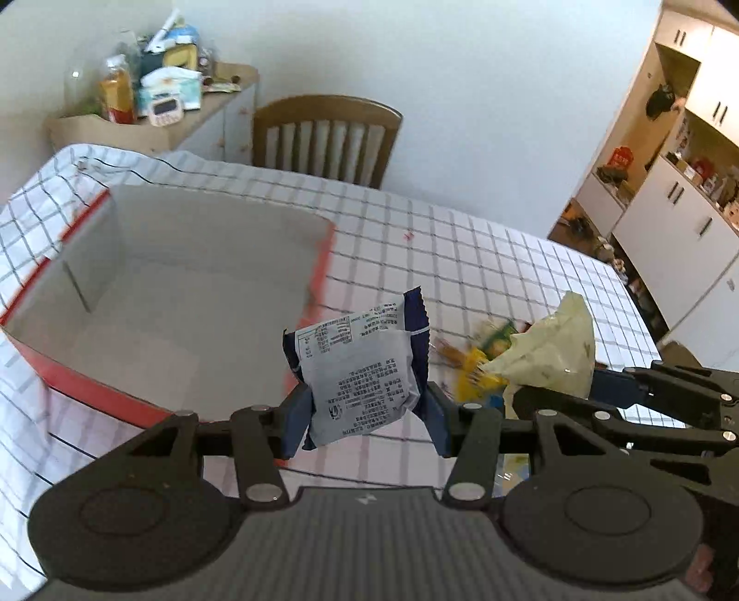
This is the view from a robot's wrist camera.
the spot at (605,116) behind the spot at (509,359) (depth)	74.5 cm
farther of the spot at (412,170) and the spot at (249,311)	the spot at (412,170)
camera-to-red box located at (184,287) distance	36.2 cm
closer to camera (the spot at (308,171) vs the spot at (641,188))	the spot at (308,171)
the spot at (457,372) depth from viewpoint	37.2 cm
